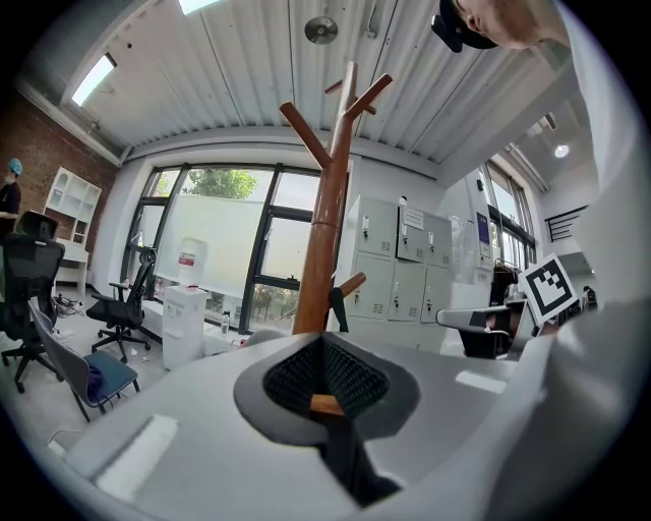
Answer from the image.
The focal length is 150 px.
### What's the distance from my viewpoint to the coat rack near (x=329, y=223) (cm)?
~16.2 centimeters

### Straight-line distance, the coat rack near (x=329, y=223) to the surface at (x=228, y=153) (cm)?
~251.1 centimeters

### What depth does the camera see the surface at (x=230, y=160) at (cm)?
~187.1 centimeters

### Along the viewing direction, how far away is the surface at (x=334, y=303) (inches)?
~6.7 inches

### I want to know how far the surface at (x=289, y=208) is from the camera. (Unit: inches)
~72.8 inches

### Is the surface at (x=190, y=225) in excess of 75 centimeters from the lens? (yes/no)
Yes

